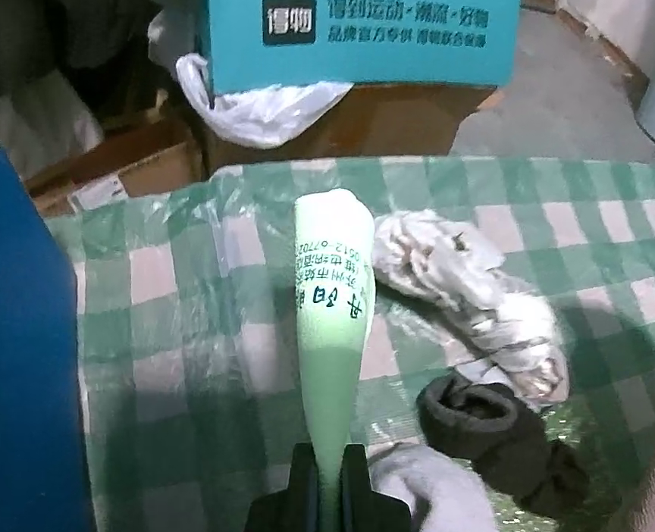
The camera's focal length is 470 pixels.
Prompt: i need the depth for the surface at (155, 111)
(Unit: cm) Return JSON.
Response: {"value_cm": 71.6}

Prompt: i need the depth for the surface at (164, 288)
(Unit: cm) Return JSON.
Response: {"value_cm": 24.6}

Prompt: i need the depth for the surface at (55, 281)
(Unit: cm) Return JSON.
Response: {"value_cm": 21.2}

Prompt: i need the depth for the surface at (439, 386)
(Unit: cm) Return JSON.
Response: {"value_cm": 22.9}

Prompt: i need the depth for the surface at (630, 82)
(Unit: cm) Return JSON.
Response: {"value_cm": 130.3}

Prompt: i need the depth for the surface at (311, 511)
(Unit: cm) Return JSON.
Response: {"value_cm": 8.6}

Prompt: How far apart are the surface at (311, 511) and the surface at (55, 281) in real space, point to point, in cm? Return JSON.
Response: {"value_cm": 19.2}

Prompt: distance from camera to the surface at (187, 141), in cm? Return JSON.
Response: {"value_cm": 61.4}

